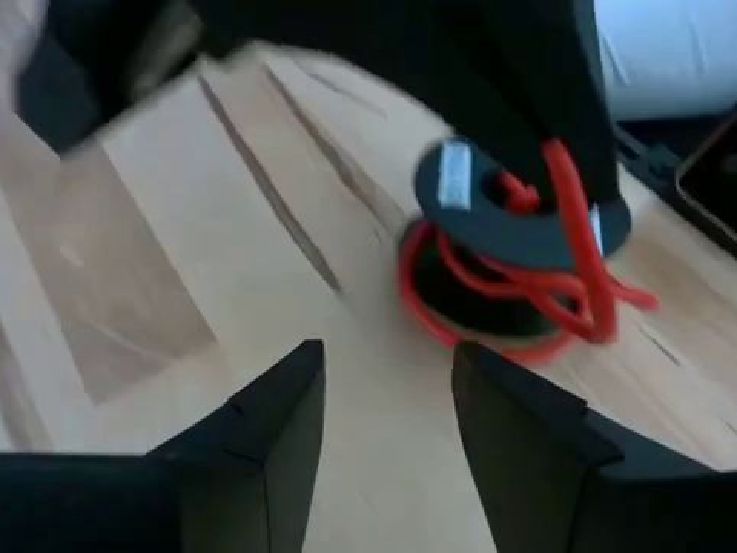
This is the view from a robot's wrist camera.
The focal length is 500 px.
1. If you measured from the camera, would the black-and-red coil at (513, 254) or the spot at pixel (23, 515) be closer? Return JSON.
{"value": "spot at pixel (23, 515)"}
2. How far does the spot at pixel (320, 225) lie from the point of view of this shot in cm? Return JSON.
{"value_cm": 20}
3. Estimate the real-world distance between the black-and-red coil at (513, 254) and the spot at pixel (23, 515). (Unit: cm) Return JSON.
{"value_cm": 12}
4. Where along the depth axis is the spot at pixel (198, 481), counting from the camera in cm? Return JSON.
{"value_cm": 4}
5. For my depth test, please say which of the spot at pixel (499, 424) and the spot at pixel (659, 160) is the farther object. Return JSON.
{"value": "spot at pixel (659, 160)"}
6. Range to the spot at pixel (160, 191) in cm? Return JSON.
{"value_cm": 20}
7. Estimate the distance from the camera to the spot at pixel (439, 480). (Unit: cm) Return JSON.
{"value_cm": 15}
